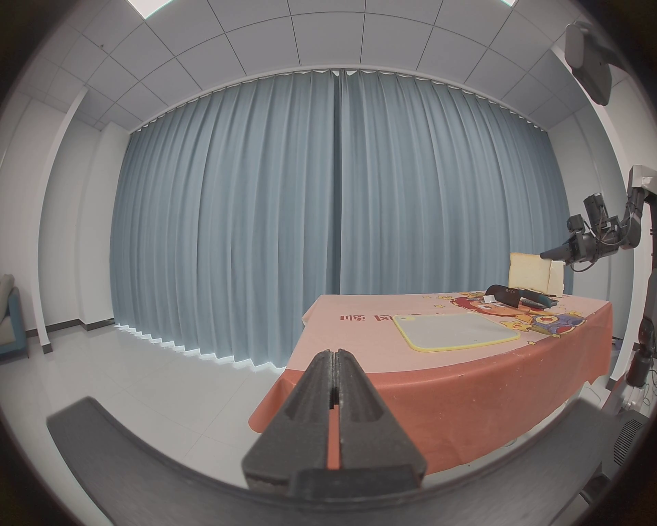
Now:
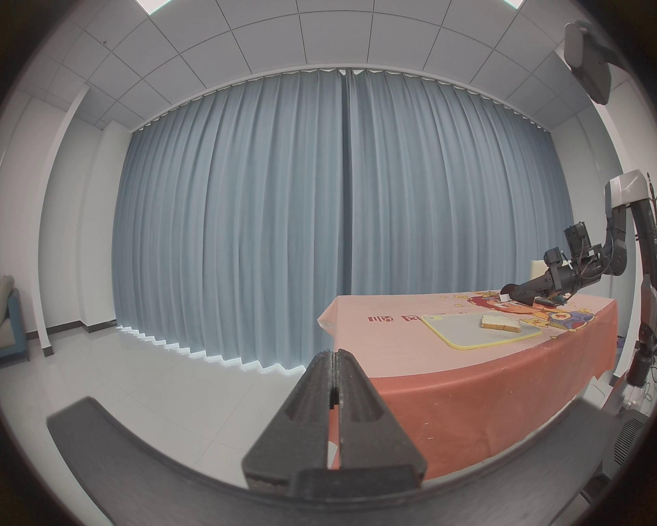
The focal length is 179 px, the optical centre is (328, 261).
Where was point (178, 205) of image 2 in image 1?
[174, 205]
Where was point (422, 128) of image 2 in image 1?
[414, 128]
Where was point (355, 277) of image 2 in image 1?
[344, 277]
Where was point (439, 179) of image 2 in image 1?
[431, 179]
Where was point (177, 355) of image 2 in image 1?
[172, 352]
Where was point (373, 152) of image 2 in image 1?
[364, 153]
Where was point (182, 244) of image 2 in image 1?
[177, 244]
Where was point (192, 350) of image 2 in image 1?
[187, 348]
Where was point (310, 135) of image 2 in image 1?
[302, 137]
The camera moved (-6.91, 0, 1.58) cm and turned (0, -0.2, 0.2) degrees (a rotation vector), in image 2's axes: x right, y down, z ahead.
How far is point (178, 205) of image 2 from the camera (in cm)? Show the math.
Match in image 1: (174, 205)
Lens distortion: too large to triangulate
Depth by eye ≈ 134.0 cm
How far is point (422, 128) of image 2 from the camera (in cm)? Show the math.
Match in image 1: (414, 128)
Lens distortion: too large to triangulate
Depth by eye ≈ 123.2 cm
